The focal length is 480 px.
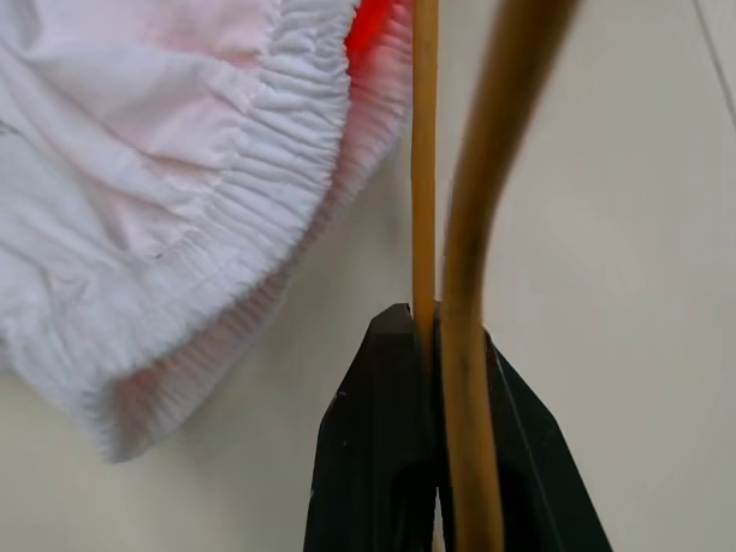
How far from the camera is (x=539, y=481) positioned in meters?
0.06

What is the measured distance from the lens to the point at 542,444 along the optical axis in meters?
0.06

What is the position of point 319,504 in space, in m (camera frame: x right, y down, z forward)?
(-0.006, 0.027, 0.056)

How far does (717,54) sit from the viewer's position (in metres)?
0.19

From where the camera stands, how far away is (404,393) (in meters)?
0.07

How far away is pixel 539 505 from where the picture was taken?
5.7 centimetres

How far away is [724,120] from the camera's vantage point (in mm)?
183

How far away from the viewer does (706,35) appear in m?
0.19

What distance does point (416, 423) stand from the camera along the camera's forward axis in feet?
0.21

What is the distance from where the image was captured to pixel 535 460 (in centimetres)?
6.1
